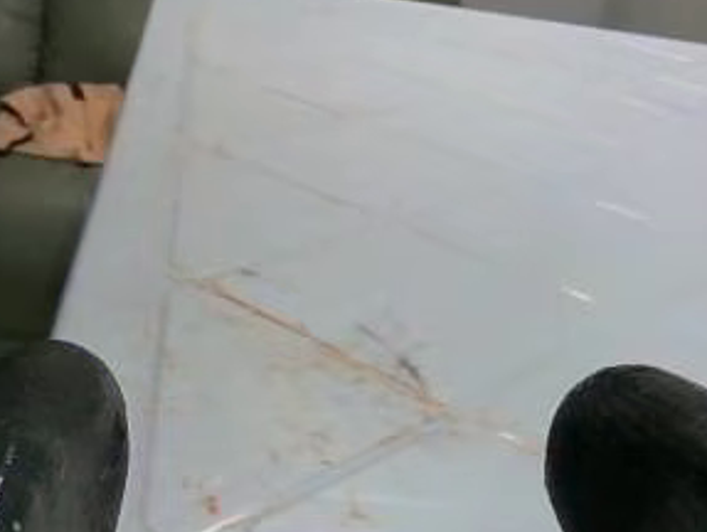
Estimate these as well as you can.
Q: Not the pixel distance, the real one: how far is point (496,237) from point (639,375)? Answer in a sentence.
A: In the real scene, point (496,237) and point (639,375) are separated by 36.4 cm, point to point.
Q: depth from camera for point (496,237)
Tell me briefly.
A: The depth at point (496,237) is 45.9 cm.
Q: How far is point (62,348) from me, looking through this camera? Tell me briefly.
A: The camera is separated from point (62,348) by 9.8 cm.
Q: Judging from the image, how far is point (62,348) from point (279,447)? Tell me briefly.
A: distance from point (62,348) to point (279,447) is roughly 19.5 cm
Q: what is distance of point (274,116) to the camera
Tell me briefly.
A: In camera coordinates, point (274,116) has a depth of 57.7 cm.
Q: So is point (77,286) further from the camera than 20 cm, would you say? Write 1 for yes and 0 for no.
A: 1
Q: Can you tell how far point (279,447) is from the camera? Tell me briefly.
A: Measured from the camera, point (279,447) is 28.8 cm away.
